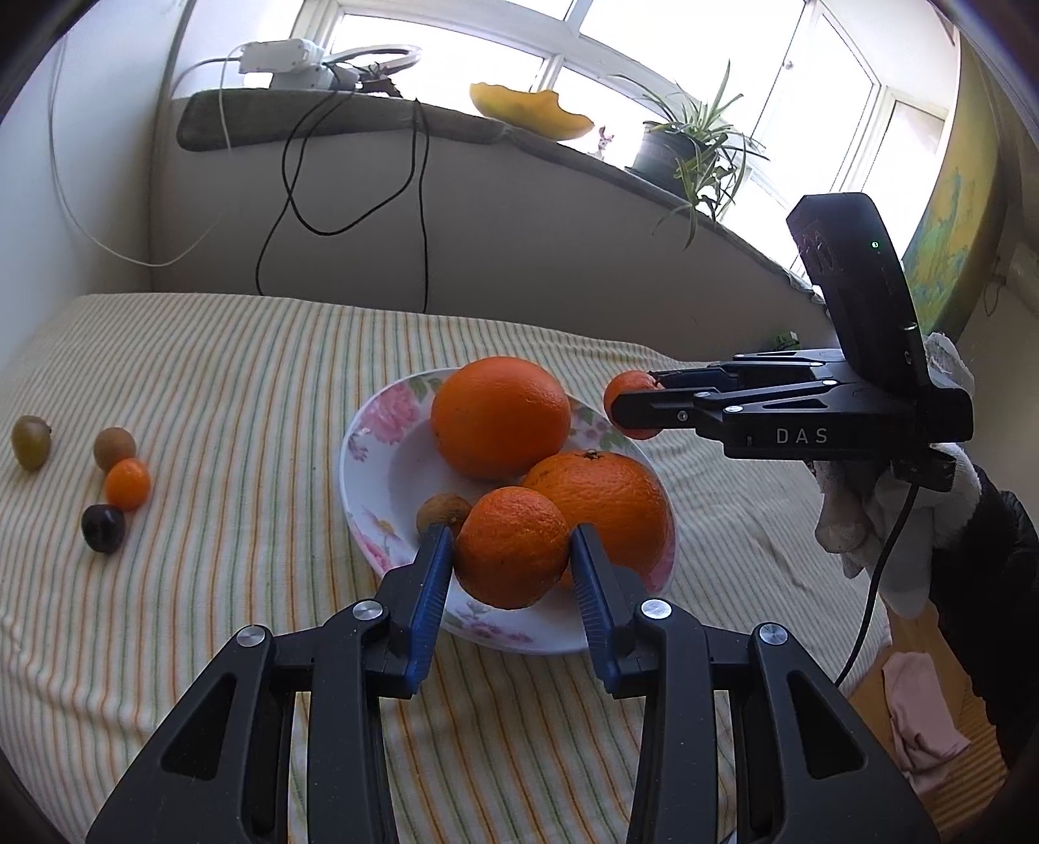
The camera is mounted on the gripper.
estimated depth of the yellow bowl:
378 mm
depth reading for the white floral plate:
188 mm
